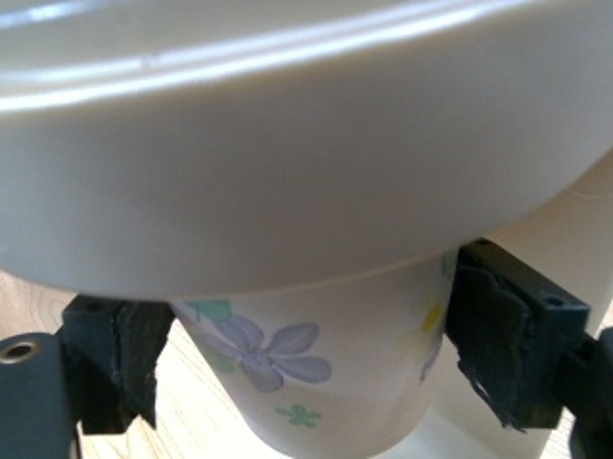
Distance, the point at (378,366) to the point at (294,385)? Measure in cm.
1.3
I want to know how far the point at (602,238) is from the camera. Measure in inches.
3.6
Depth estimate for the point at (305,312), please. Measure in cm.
5.5
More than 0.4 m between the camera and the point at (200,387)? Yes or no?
No
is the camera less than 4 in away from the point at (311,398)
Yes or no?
Yes
